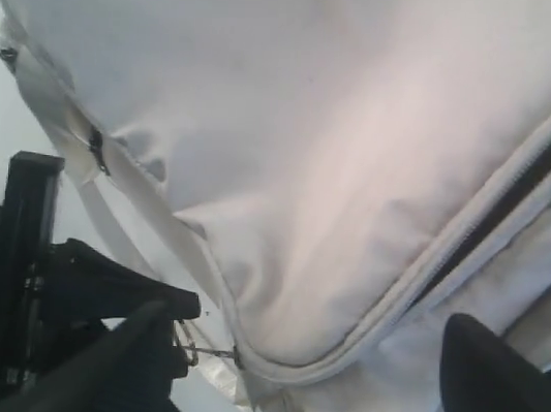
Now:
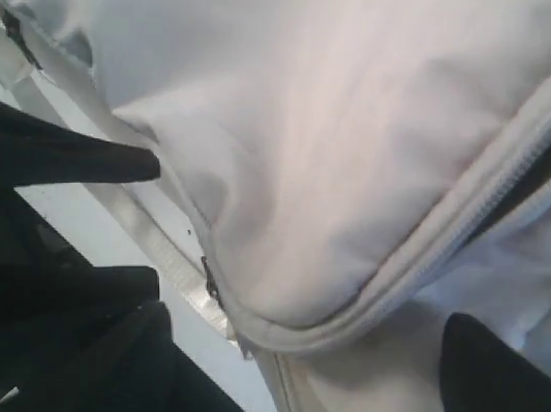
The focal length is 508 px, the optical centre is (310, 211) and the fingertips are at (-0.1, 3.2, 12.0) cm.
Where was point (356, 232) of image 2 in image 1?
[345, 298]
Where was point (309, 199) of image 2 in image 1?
[315, 279]
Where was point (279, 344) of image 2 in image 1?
[285, 378]
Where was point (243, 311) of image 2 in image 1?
[256, 358]
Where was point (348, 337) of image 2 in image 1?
[336, 370]
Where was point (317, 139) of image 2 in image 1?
[319, 243]
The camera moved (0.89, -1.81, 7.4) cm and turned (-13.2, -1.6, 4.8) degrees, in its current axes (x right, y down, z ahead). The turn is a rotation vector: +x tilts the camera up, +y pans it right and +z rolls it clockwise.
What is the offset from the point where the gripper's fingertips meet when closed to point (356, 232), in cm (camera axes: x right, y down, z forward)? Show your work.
Match in image 1: (345, 298)
Lens distortion: small
Corrected for the turn = (345, 298) rotated by (13.2, 1.6, -4.8) degrees = (361, 176)
Parallax in y = 176 − 232 = -56 px
Pixels from centre = 176 − 211 = -35 px
Depth = (focal length × move down − pixels from centre × move ahead) ÷ parallax = (508 × (-1.81) − (-35) × 7.4) ÷ (-56) = (-919.48 − (-259)) ÷ (-56) = -660.48 ÷ (-56) = 11.8 cm
Right of the camera = (x − centre x) × depth ÷ focal length = (356 − 310) × 11.8 ÷ 508 = 1.1 cm
Down from the camera = (y − centre y) × depth ÷ focal length = (232 − 211) × 11.8 ÷ 508 = 0.5 cm
From the fingertips = (right, down, depth) − fingertips = (1.1, 0.5, 11.8) − (-0.1, 3.2, 12.0) = (1.2, -2.7, -0.2) cm
Between the fingers? no
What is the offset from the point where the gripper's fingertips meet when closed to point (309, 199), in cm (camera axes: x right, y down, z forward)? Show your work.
Match in image 1: (315, 279)
Lens distortion: small
Corrected for the turn = (315, 279) rotated by (13.2, 1.6, -4.8) degrees = (330, 160)
Parallax in y = 160 − 199 = -39 px
Pixels from centre = 160 − 211 = -51 px
Depth = (focal length × move down − pixels from centre × move ahead) ÷ parallax = (508 × (-1.81) − (-51) × 7.4) ÷ (-39) = (-919.48 − (-377.4)) ÷ (-39) = -542.08 ÷ (-39) = 13.9 cm
Right of the camera = (x − centre x) × depth ÷ focal length = (309 − 310) × 13.9 ÷ 508 = 0.0 cm
Down from the camera = (y − centre y) × depth ÷ focal length = (199 − 211) × 13.9 ÷ 508 = -0.3 cm
From the fingertips = (right, down, depth) − fingertips = (0.0, -0.3, 13.9) − (-0.1, 3.2, 12.0) = (0.1, -3.5, 1.9) cm
Between the fingers? no
